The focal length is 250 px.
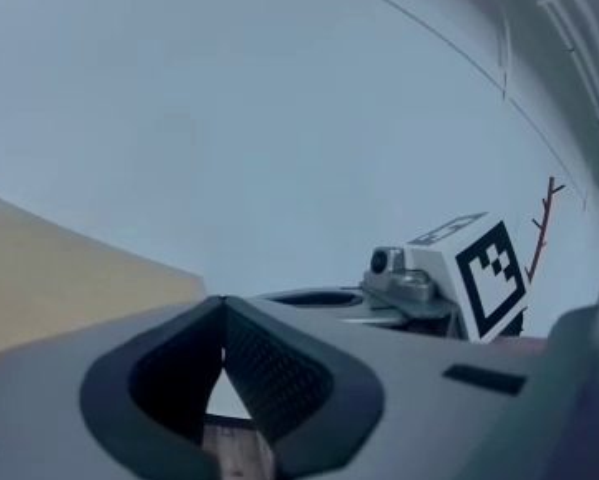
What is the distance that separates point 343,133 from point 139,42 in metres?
0.803

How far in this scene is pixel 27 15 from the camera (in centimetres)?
29.6

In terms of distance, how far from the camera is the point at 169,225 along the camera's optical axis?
2.504 feet

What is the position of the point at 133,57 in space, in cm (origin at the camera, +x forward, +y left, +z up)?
(53.9, 51.6, 58.8)

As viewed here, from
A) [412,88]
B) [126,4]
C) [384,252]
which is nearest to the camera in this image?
[384,252]

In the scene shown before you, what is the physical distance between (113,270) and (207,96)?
62.6 centimetres

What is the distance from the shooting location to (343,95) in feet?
2.776

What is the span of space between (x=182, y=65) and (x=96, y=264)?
69.7 centimetres

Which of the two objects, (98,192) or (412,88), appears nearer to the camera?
(98,192)

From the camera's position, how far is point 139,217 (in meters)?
0.718

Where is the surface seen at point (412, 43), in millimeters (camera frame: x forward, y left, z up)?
(902, -564, 800)

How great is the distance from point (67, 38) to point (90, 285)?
0.854m

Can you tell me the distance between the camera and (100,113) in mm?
559

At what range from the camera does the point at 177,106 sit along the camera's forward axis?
0.653 m

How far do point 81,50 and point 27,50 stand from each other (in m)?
0.248

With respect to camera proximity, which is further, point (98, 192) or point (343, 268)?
point (343, 268)

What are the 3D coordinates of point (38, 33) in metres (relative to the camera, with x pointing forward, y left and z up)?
(0.353, 0.881, 0.693)

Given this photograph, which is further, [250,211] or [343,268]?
[343,268]

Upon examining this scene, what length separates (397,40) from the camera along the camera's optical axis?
871mm

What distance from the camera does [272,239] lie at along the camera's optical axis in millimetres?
906

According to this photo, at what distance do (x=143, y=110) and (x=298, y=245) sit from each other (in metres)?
0.730

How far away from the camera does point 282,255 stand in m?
0.938

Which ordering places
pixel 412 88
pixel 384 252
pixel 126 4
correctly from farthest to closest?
pixel 412 88
pixel 126 4
pixel 384 252
